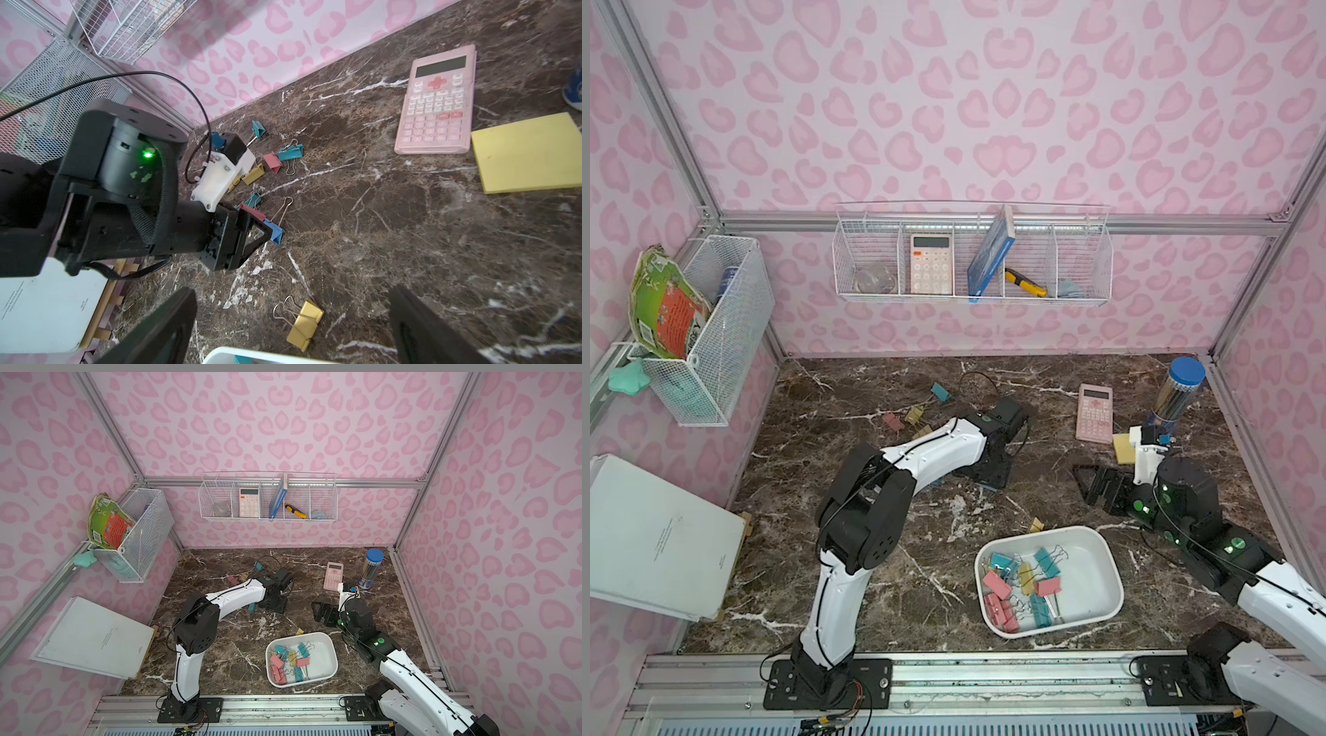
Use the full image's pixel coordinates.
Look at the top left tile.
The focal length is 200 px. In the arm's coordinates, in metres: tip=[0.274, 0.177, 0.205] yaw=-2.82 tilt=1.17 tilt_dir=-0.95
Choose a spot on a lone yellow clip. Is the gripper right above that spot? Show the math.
Lone yellow clip: at (305, 325)
Going straight down, the gripper lands at: (387, 321)
Offset right in the image ≈ -0.096 m
Offset up in the image ≈ -0.003 m
Image right, in the arm's axes = (cos(yaw), sin(yaw)) = (cos(-2.82), sin(-2.82)) = (-0.949, -0.316)
Image up, in the arm's axes = (-sin(yaw), cos(yaw)) = (0.316, -0.949)
Move = offset right * image right + offset up * image up = -0.096 * (-0.949, -0.316) + (-0.003) * (0.316, -0.949) = (0.090, 0.033) m
Goal = tip + move = (0.274, 0.177) + (0.090, 0.033) = (0.364, 0.210) m
Length of the move = sqrt(0.090^2 + 0.033^2) = 0.096 m
Lined up (within 0.02 m)? 0.096 >= 0.02, so no
